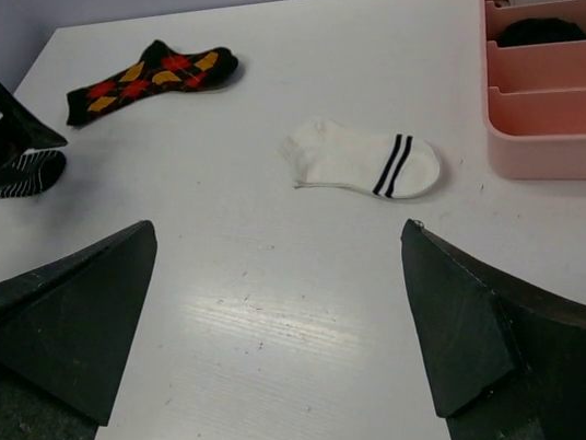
Q1. Right or left: which way to slide the gripper toward the pink compartment tray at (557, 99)?
A1. Right

Q2. I want to know how far the pink compartment tray is from the camera.
A2. Around 15.8 inches

